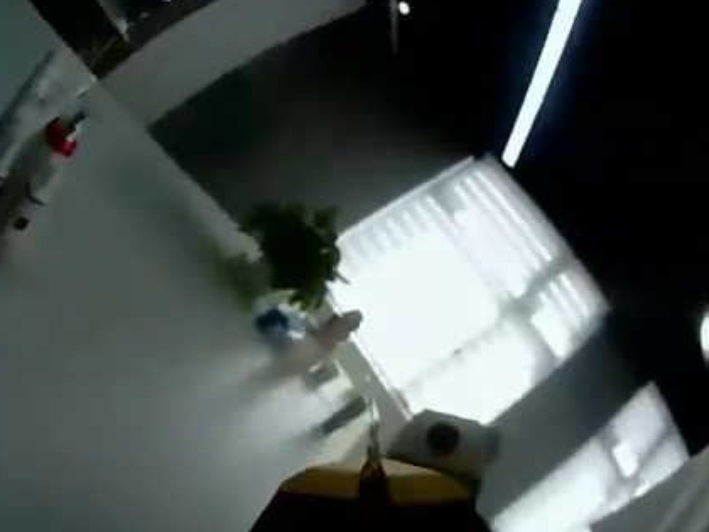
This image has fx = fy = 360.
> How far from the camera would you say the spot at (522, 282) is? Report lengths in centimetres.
237.1 centimetres.
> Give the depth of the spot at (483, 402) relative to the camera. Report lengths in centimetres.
209.3 centimetres.
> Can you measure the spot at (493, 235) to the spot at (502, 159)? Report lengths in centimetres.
72.6 centimetres.
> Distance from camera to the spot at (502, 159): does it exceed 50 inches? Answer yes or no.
Yes.
